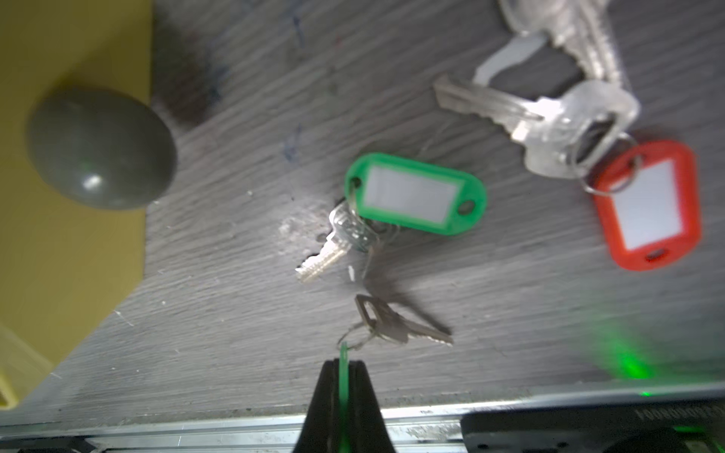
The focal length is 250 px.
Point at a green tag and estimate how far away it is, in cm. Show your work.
Position in the image: (406, 192)
Edges: (345, 179), (484, 210)
Span in pixels = √((484 - 345)² + (210 - 179)²) = 142 px
Actual span ≈ 4.8 cm
Depth = focal length × actual span / span in pixels = 250 × 4.8 / 142 = 8.5 cm
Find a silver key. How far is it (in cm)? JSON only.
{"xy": [549, 125], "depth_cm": 7.2}
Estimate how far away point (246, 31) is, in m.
0.072
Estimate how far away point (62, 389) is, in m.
0.231
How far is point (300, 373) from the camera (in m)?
0.160
